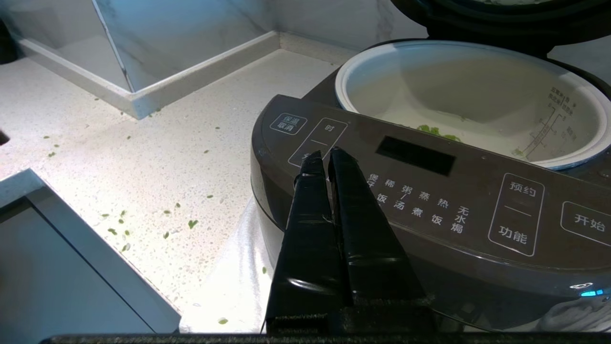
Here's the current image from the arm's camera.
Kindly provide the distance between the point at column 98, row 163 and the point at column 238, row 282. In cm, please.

Approx. 32.3 cm

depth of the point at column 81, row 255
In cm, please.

Approx. 61.6 cm

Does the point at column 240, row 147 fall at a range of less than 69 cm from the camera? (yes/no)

Yes

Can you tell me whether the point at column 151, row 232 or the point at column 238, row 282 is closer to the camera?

The point at column 238, row 282

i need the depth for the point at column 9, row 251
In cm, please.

Approx. 50.4 cm

